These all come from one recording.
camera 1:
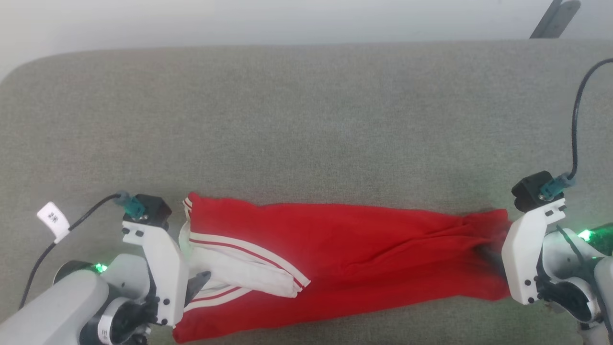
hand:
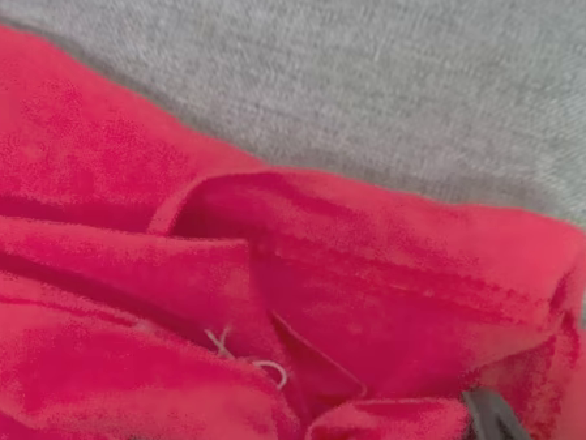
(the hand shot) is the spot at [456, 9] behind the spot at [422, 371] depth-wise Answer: yes
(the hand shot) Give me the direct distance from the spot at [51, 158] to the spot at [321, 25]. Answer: 0.056 meters
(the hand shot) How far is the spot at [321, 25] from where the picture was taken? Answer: 0.128 meters
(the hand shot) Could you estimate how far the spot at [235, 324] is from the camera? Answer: 0.108 meters
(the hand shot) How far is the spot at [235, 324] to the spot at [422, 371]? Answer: 0.032 meters
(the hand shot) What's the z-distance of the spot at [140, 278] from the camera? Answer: 0.109 meters
